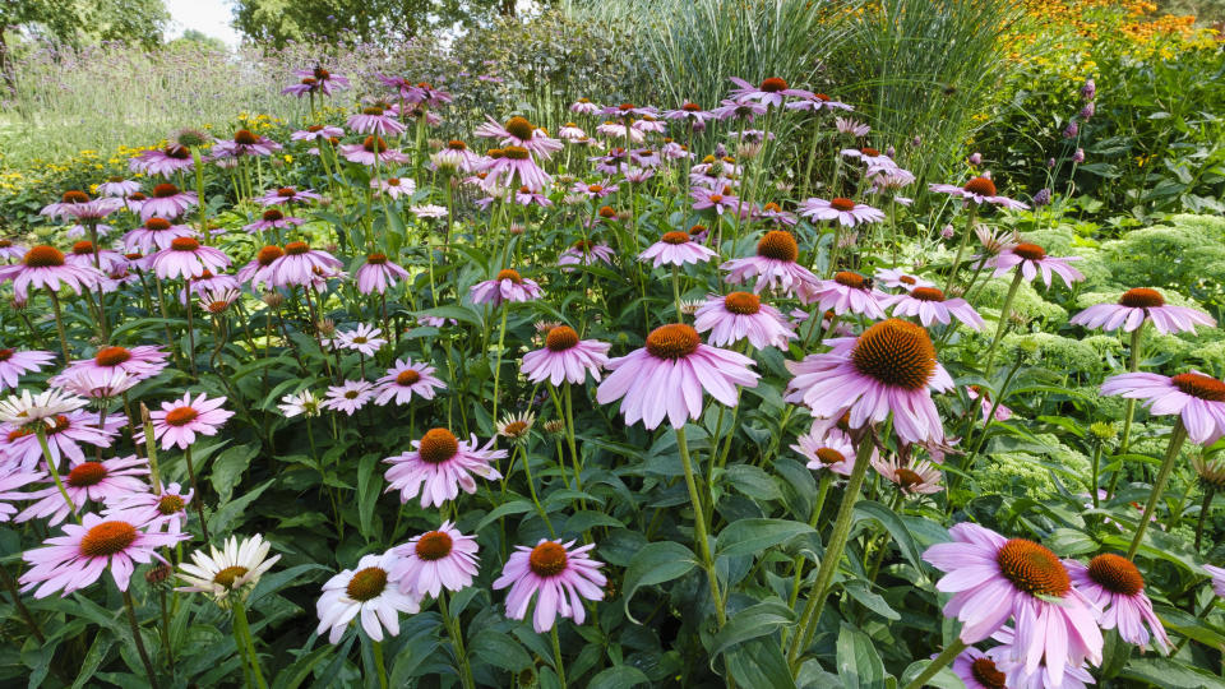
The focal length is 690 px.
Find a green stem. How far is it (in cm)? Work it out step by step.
Location: (832, 551)
Endpoints: (794, 664), (870, 439)
Size in pixels = √((870 − 794)² + (664 − 439)²) = 237 px
Real size ≈ 14.0 cm
Depth = focal length × real size ÷ size in pixels = 690 × 14.0 ÷ 237 = 40.8 cm
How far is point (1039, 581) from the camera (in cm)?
35.0
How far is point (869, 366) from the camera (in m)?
0.37
